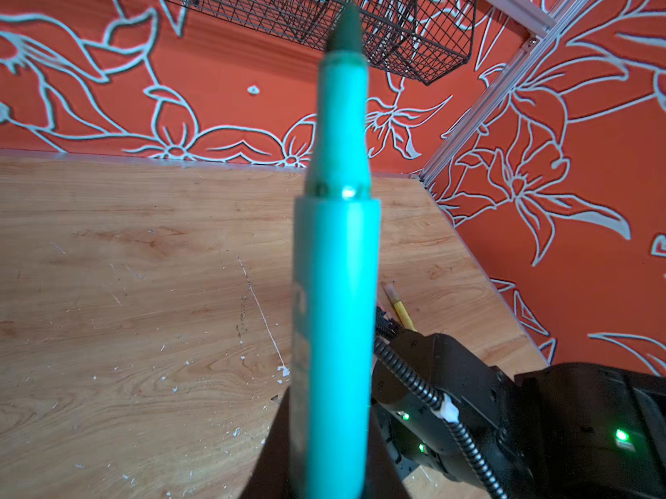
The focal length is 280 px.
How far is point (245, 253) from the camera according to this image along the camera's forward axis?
1.450 feet

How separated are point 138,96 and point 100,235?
20.5cm

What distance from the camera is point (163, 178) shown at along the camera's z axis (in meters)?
0.450

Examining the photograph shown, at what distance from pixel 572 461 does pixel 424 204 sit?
2.115ft

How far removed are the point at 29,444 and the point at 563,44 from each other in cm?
100.6

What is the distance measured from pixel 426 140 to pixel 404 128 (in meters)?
0.108

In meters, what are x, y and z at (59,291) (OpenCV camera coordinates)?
(-0.315, 0.045, 0.307)

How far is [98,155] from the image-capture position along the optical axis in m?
0.432

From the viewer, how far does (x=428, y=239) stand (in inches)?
26.86

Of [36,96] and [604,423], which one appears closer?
[604,423]

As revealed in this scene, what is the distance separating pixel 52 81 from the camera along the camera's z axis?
34.5 cm

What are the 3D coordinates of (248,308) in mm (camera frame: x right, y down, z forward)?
(-121, 78, 396)

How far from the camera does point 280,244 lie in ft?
1.581

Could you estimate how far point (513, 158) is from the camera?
2.303 ft

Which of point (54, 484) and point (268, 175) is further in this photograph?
point (268, 175)

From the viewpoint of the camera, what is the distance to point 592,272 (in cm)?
60.7

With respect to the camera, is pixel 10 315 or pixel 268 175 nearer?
pixel 10 315

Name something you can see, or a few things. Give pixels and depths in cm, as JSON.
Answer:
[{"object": "yellow pen", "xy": [401, 310], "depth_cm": 50.5}]
